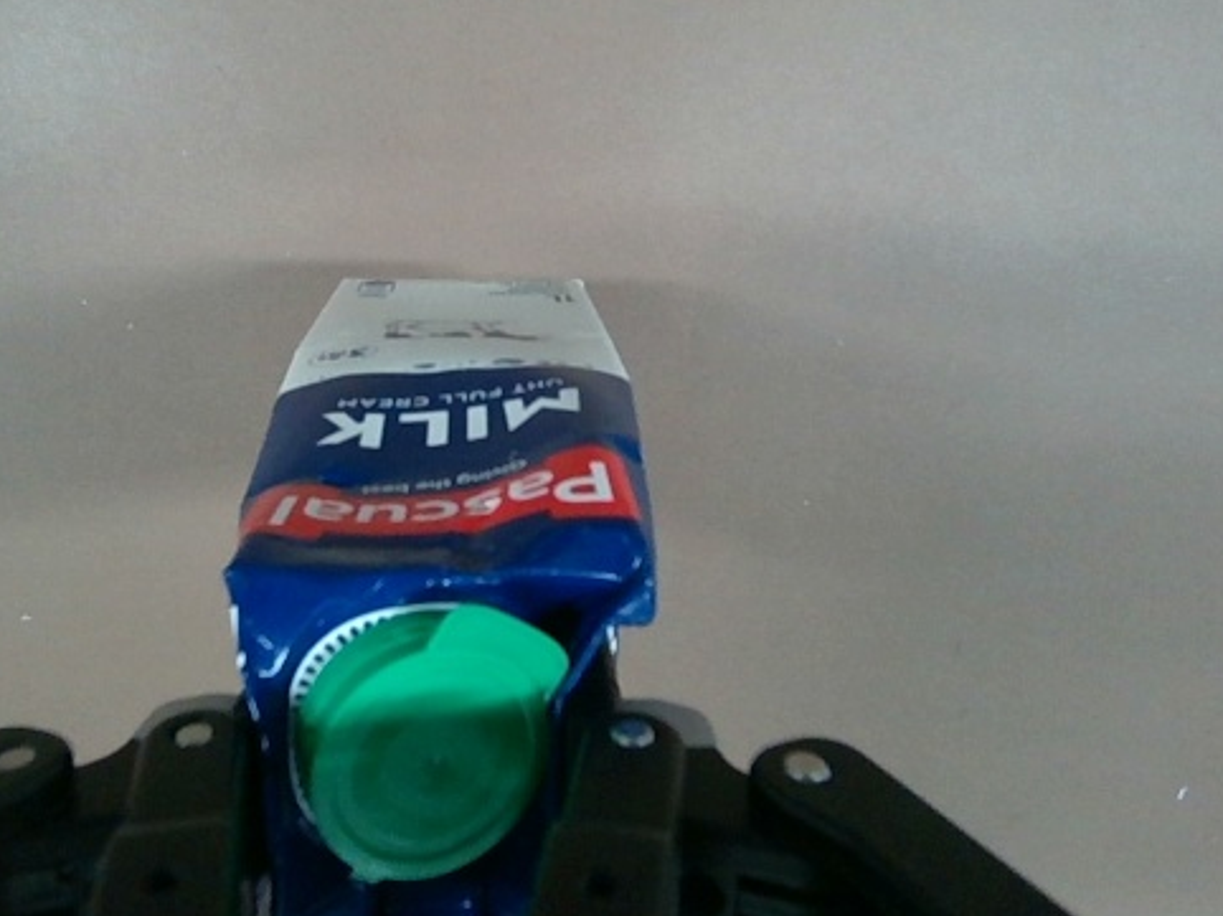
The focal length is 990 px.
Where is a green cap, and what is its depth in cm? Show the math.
Pixel: (425, 729)
Opposite edges: (297, 713), (542, 769)
Apparent span = sqrt((542 - 297)**2 + (769 - 713)**2) = 251 px
Actual span ~ 3.0 cm
Distance = focal length * actual span / apparent span = 990 * 3.0 / 251 = 11.8 cm
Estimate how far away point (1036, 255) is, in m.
0.391
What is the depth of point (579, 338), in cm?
23.2
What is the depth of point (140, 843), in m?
0.090
